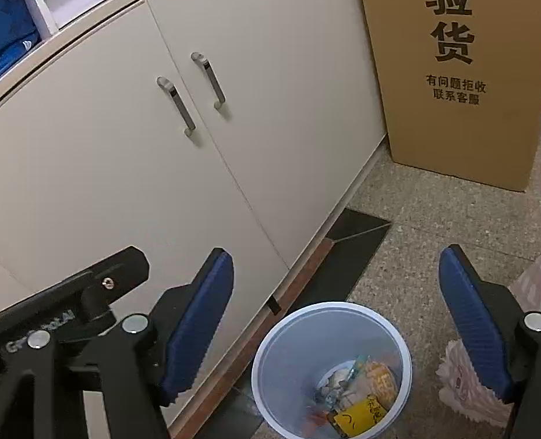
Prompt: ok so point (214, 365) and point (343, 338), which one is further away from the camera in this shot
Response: Point (214, 365)

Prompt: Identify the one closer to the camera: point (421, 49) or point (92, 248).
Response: Point (92, 248)

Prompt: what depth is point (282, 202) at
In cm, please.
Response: ~77.6 cm

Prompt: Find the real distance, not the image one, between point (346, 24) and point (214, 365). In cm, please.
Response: ~84.6 cm

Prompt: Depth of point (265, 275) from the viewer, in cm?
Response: ~81.4 cm

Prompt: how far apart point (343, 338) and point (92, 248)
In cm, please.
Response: ~46.8 cm

